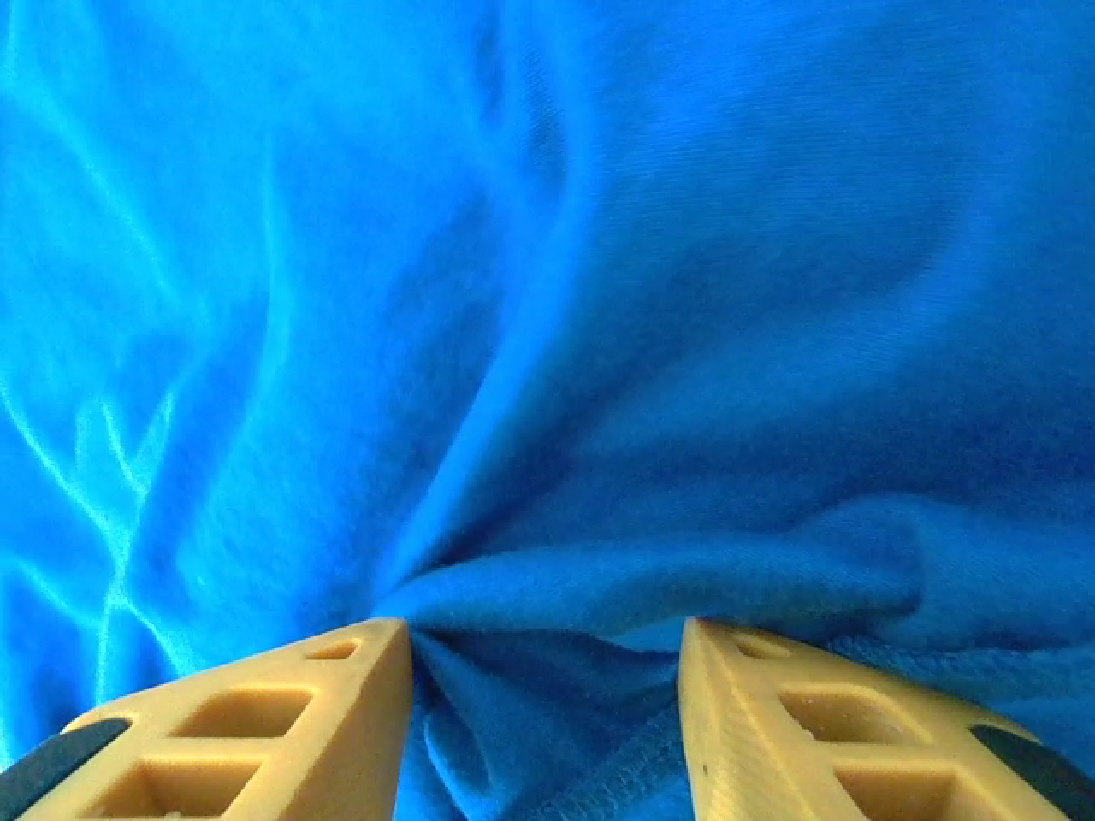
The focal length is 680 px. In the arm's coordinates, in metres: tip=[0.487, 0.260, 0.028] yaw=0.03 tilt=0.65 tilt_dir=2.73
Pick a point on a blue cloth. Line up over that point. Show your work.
Blue cloth: pixel (544, 332)
Spot straight below the gripper: (548, 649)
Error right in the picture ≈ -0.001 m
Error up in the picture ≈ 0.044 m
Picture right, in the arm's axes = (cos(yaw), sin(yaw)) = (cos(0.03), sin(0.03)) = (1.000, 0.030)
Picture up, in the arm's axes = (-sin(yaw), cos(yaw)) = (-0.030, 1.000)
Move = error right × picture right + error up × picture up = -0.001 × (1.000, 0.030) + 0.044 × (-0.030, 1.000) = (-0.002, 0.044) m
New position = tip + move = (0.487, 0.260) + (-0.002, 0.044) = (0.485, 0.304) m
Length of the move = √((-0.002)² + 0.044²) = 0.044 m
Lined up already (within 0.02 m)? 0.044 ≥ 0.02, so no
